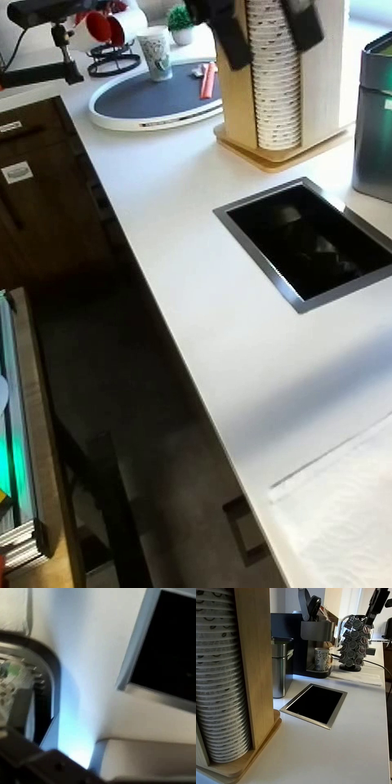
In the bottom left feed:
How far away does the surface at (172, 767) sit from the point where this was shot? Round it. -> Approximately 53 cm
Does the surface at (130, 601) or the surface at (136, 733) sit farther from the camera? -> The surface at (136, 733)
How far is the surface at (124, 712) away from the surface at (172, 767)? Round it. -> Approximately 11 cm
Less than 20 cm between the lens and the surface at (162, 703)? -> Nope
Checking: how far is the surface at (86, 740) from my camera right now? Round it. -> Approximately 61 cm
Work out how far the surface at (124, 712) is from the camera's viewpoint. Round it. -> Approximately 56 cm
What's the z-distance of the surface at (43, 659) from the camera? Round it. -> Approximately 49 cm
